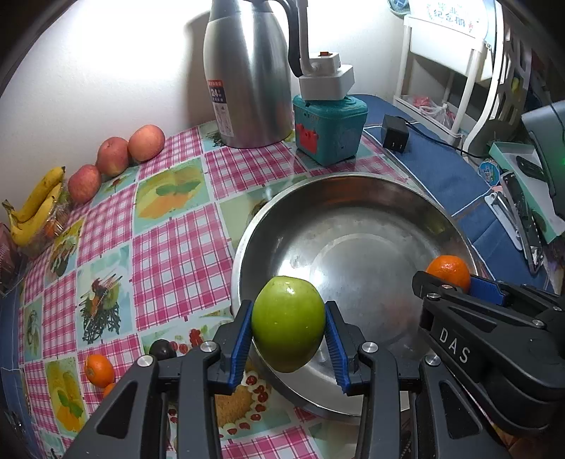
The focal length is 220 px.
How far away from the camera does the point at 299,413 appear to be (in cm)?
13.2

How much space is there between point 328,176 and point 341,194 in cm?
2.4

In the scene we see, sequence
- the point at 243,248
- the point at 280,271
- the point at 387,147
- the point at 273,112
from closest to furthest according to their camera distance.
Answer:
the point at 243,248 → the point at 280,271 → the point at 273,112 → the point at 387,147

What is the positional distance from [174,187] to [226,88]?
0.496 feet

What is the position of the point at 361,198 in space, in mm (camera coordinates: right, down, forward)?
(80, -54, 218)

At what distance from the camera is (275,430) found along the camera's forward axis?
0.125m

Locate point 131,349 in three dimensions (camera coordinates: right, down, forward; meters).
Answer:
(-0.153, 0.100, 0.157)

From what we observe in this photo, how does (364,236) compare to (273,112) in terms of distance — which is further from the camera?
(273,112)

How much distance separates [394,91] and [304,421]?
2.357 feet

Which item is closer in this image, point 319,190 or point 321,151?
point 319,190

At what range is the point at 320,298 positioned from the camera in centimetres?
10.3

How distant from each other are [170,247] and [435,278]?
9.69 inches

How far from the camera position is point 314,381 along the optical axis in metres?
0.138

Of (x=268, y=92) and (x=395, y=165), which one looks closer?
(x=268, y=92)

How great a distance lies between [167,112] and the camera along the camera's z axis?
313mm

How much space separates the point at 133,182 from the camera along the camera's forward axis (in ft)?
0.923

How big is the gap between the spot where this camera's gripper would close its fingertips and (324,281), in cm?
6.8

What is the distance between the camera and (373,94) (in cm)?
43.9

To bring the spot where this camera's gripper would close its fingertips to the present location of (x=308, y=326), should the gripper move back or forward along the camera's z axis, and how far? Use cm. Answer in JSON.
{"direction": "back", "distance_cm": 3.9}

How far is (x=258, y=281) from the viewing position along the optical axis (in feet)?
0.570

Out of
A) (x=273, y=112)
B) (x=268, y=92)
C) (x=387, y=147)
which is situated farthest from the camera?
(x=387, y=147)

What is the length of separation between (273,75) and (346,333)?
0.985 feet

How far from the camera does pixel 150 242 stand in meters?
0.220

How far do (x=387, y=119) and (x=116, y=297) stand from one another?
453 mm

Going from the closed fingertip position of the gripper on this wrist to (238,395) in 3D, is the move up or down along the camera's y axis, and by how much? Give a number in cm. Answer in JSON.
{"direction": "down", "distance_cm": 8.2}

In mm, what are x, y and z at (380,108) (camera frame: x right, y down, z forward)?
(211, -315, 381)

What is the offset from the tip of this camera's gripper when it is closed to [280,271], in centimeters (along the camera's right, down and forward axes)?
(-0.5, -1.5, 6.2)
